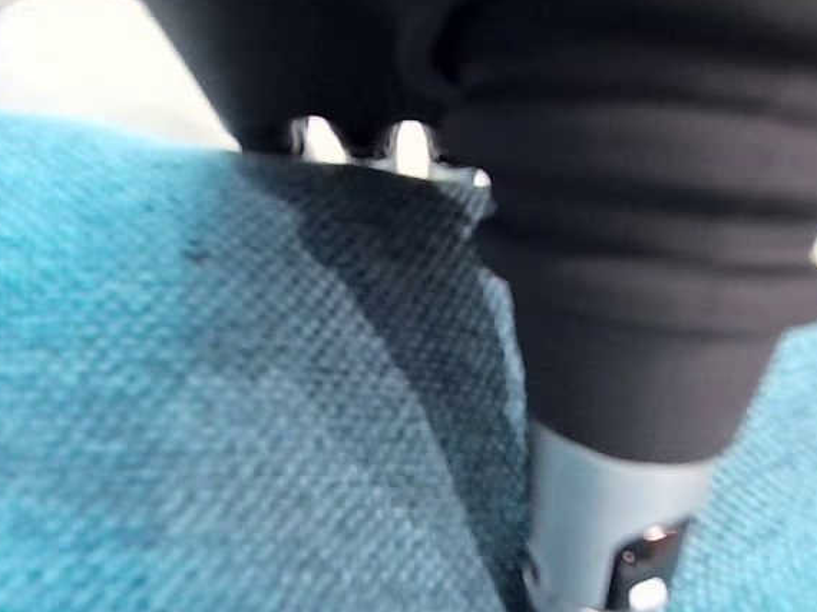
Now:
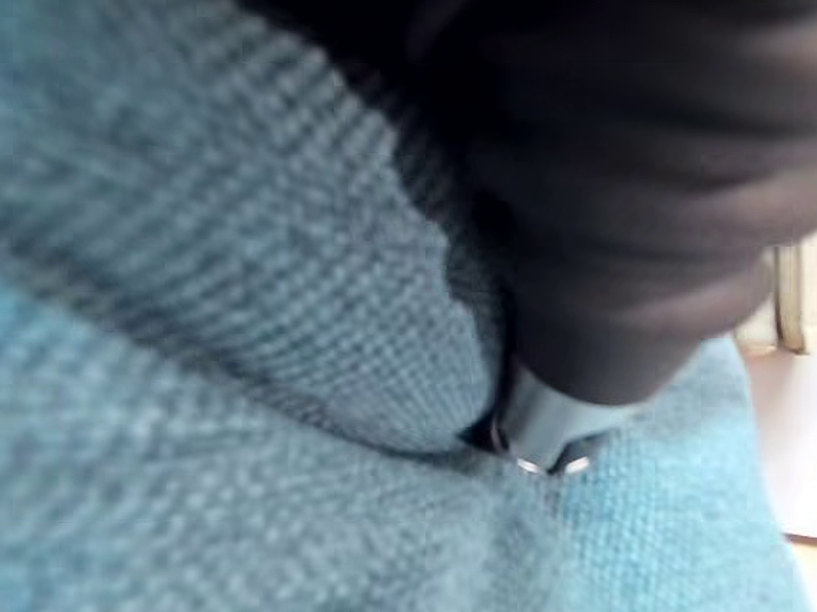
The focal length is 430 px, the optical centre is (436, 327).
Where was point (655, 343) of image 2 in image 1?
on the gripper
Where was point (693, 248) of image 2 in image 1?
moved
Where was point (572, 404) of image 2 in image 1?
moved
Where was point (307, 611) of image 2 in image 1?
out of view
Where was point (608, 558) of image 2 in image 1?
out of view
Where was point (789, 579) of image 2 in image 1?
out of view
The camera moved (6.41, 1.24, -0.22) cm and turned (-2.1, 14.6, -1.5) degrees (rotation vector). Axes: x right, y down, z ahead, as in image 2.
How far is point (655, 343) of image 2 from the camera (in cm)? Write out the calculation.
In image 1: it moves with the camera, so can't triangulate
Estimated depth ≈ 7.5 cm
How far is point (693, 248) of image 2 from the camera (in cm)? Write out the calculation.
In image 1: it moved, so can't triangulate
Estimated depth ≈ 6.5 cm
